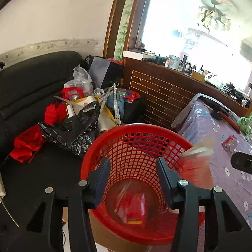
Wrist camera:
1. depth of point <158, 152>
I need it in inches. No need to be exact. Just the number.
10
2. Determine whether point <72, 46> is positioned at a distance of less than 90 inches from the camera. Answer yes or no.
yes
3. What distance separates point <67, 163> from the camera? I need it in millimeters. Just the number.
532
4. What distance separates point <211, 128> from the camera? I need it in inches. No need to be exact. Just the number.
14
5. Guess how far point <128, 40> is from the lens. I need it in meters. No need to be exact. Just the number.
0.90
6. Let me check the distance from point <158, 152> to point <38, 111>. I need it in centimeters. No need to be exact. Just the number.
80
